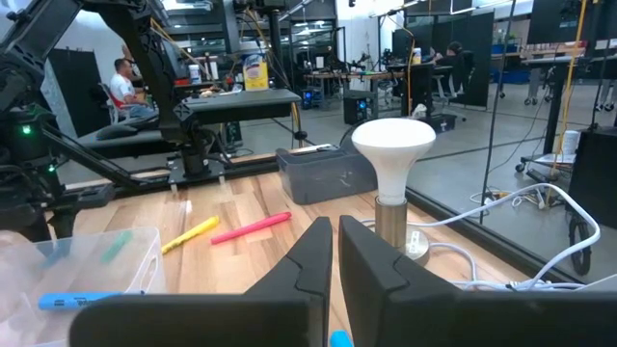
Scanning the photo from top to bottom, do you reach the pink marker at (x=281, y=217) after the lamp at (x=392, y=140)?
Answer:
yes
Shifting the lamp at (x=392, y=140) which way, left or right in the camera view, would widen the horizontal gap between it and the pink marker at (x=281, y=217)?
Answer:
right
Which direction in the picture, right or left, would the pink marker at (x=281, y=217) travel if it were pushed directly away from the gripper?
Answer:
left
To bring the camera into contact with one of the pink marker at (x=281, y=217) or the lamp at (x=392, y=140), which needs more travel?
Answer:
the pink marker
